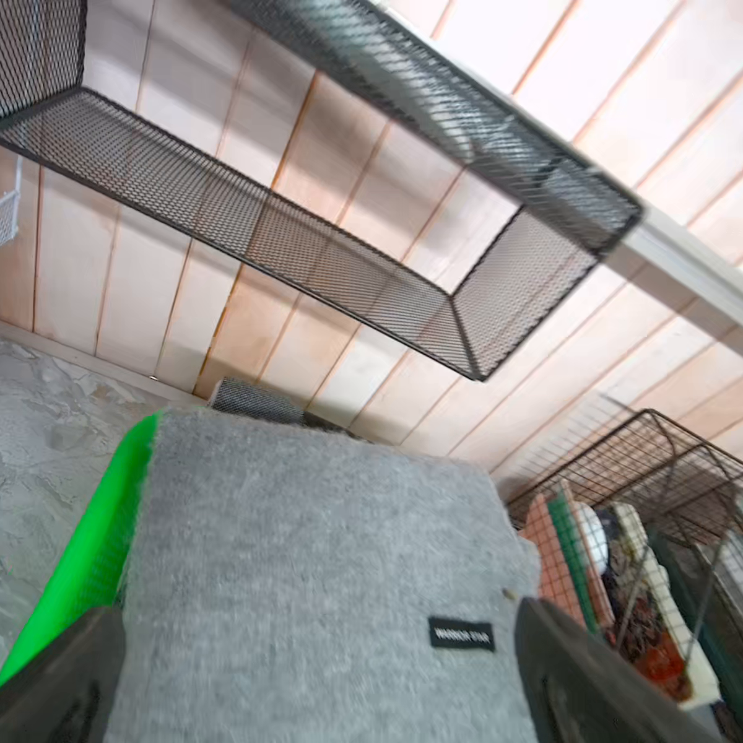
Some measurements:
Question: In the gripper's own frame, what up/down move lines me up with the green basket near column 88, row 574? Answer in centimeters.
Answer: Down by 12.9 centimeters.

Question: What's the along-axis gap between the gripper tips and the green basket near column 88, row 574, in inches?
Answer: 4.6 inches.

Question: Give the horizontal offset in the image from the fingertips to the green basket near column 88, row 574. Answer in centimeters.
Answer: Left by 14.3 centimeters.

